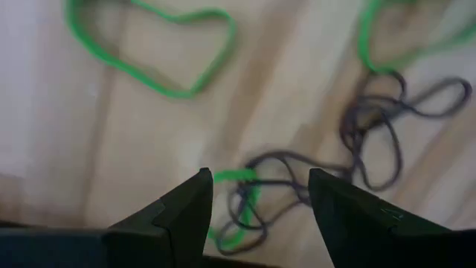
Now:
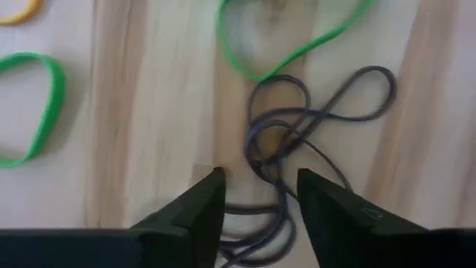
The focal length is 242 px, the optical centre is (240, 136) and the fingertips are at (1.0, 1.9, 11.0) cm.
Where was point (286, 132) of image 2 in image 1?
[380, 114]
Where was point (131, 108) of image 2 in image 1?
[272, 71]
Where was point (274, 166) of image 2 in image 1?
[357, 138]
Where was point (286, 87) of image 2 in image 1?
[390, 80]
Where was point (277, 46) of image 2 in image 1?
[398, 46]
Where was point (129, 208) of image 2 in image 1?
[242, 148]
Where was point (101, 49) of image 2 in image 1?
[269, 17]
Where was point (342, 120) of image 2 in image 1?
[417, 114]
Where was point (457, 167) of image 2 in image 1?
out of view
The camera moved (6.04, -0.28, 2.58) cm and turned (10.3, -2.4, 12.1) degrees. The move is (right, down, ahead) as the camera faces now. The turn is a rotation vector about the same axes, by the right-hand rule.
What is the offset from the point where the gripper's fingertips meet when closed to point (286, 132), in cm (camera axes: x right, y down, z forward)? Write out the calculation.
Match in image 1: (380, 114)
Lens distortion: small
Corrected for the turn = (380, 114) rotated by (-10.3, 2.4, -12.1) degrees = (389, 127)
Shift in x = 389 - 286 = 103 px
Pixels from centre = 389 - 240 = 149 px
Depth = (focal length · move right - pixels from centre · move ahead) / shift = (242 · 6.04 - 149 · 2.58) / 103 = (1461.68 - 384.42) / 103 = 1077.26 / 103 = 10.5 cm
Right of the camera = (x - centre x) · depth / focal length = (286 - 240) · 10.5 / 242 = 2.0 cm
Down from the camera = (y - centre y) · depth / focal length = (132 - 136) · 10.5 / 242 = -0.2 cm
From the fingertips = (right, down, depth) - fingertips = (2.0, -0.2, 10.5) - (1.0, 1.9, 11.0) = (1.0, -2.1, -0.5) cm
Between the fingers? no
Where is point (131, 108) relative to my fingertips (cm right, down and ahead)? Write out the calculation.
Match in image 1: (272, 71)
Lens distortion: small
Corrected for the turn = (272, 71) rotated by (-10.3, 2.4, -12.1) degrees = (272, 109)
Shift in x = 272 - 131 = 141 px
Pixels from centre = 272 - 240 = 32 px
Depth = (focal length · move right - pixels from centre · move ahead) / shift = (242 · 6.04 - 32 · 2.58) / 141 = (1461.68 - 82.56) / 141 = 1379.12 / 141 = 9.8 cm
Right of the camera = (x - centre x) · depth / focal length = (131 - 240) · 9.8 / 242 = -4.4 cm
Down from the camera = (y - centre y) · depth / focal length = (108 - 136) · 9.8 / 242 = -1.1 cm
From the fingertips = (right, down, depth) - fingertips = (-4.4, -1.1, 9.8) - (1.0, 1.9, 11.0) = (-5.4, -3.0, -1.2) cm
Between the fingers? no
